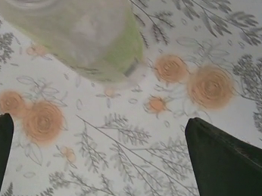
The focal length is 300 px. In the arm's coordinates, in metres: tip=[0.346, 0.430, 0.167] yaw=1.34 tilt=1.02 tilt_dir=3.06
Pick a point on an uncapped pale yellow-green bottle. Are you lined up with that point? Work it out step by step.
Uncapped pale yellow-green bottle: pixel (85, 26)
Where the gripper would land if lowered vertically: (135, 124)
Offset right in the picture ~ 0.001 m
Offset up in the picture ~ 0.040 m
Picture right, in the arm's axes = (cos(yaw), sin(yaw)) = (cos(1.34), sin(1.34)) = (0.229, 0.973)
Picture up, in the arm's axes = (-sin(yaw), cos(yaw)) = (-0.973, 0.229)
Move = offset right * picture right + offset up * picture up = 0.001 * (0.229, 0.973) + 0.040 * (-0.973, 0.229) = (-0.039, 0.010) m
Goal = tip + move = (0.346, 0.430) + (-0.039, 0.010) = (0.307, 0.440) m
Length of the move = sqrt((-0.039)**2 + 0.010**2) = 0.040 m
Lined up (within 0.02 m)? 0.040 >= 0.02, so no
